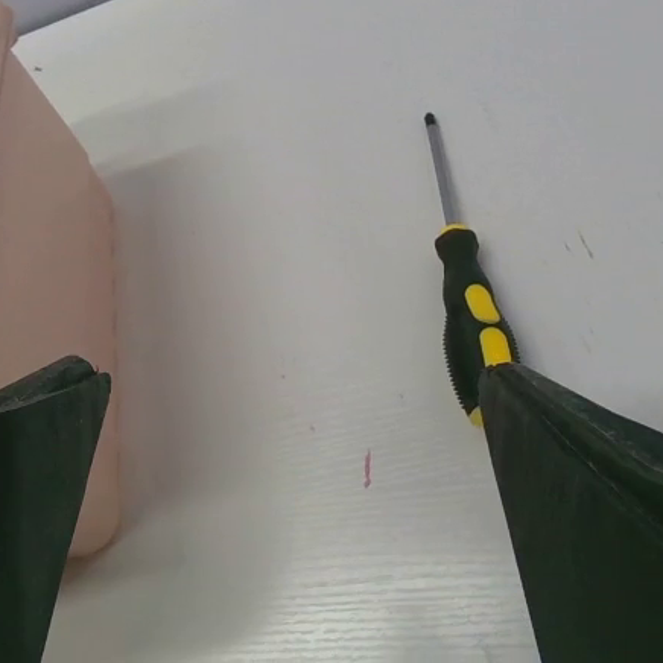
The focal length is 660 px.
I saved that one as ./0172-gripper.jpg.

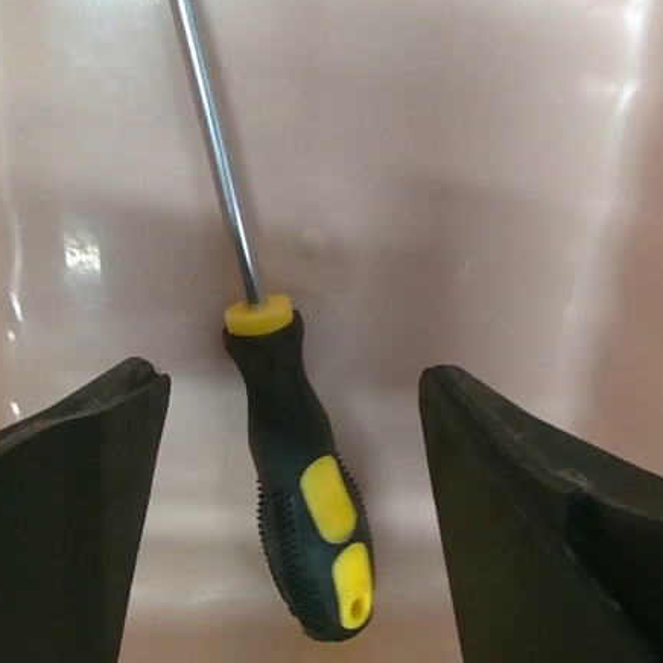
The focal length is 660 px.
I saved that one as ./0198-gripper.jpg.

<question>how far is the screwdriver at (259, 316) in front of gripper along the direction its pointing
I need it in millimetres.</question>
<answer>~18 millimetres</answer>
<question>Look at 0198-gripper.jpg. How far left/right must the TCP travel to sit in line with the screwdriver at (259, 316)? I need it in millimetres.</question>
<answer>left 8 millimetres</answer>
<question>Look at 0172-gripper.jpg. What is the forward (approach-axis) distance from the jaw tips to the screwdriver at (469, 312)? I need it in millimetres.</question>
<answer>~94 millimetres</answer>
